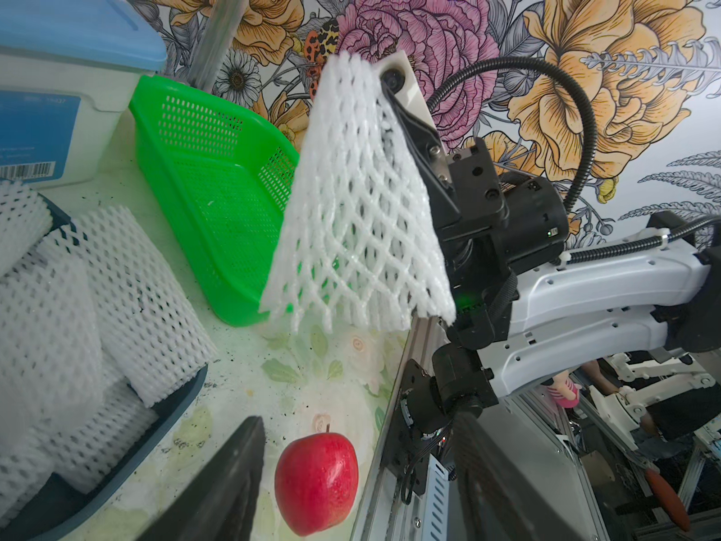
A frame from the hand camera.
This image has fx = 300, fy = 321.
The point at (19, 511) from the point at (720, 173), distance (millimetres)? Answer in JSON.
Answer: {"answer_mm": 926}
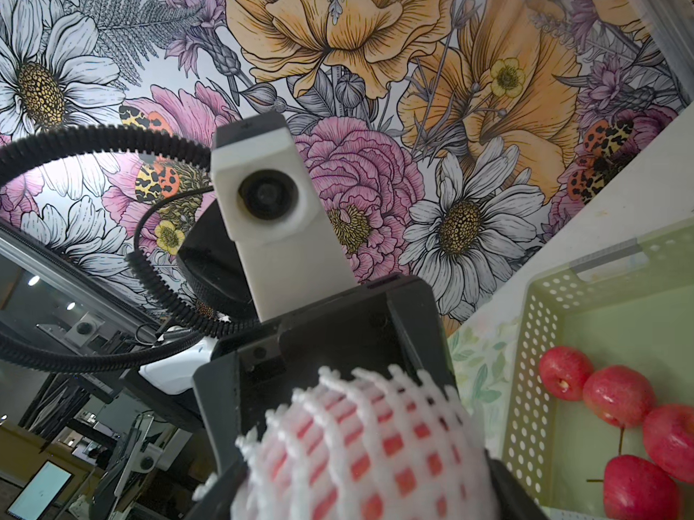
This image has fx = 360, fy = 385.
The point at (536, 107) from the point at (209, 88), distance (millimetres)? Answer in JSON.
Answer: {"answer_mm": 569}
